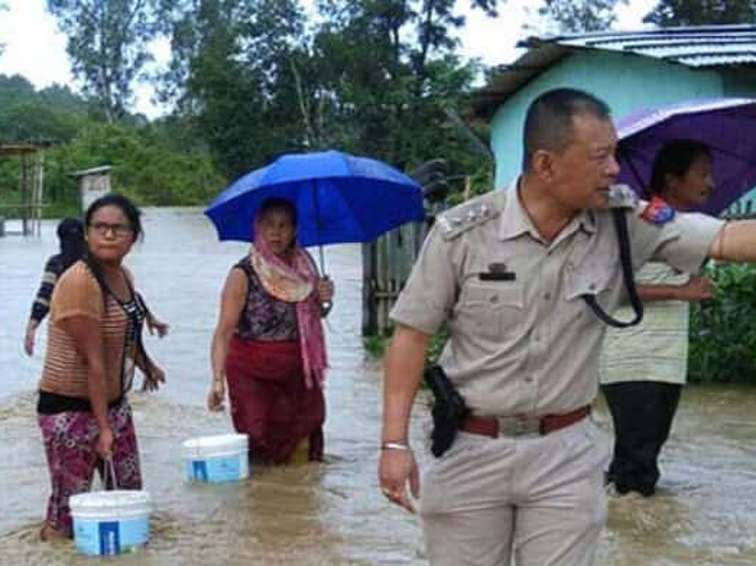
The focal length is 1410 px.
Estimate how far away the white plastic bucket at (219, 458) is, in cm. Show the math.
Opposite edges: (183, 457), (248, 457)
Physical size ≈ 35.4 cm
Size in pixels = 248 − 183 = 65 px
Depth = focal length × physical size / size in pixels = 1410 × 35.4 / 65 = 767.9 cm
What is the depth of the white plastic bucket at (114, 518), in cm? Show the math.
Opposite edges: (70, 515), (150, 515)
Physical size ≈ 34.8 cm
Size in pixels = 150 − 70 = 80 px
Depth = focal length × physical size / size in pixels = 1410 × 34.8 / 80 = 613.3 cm
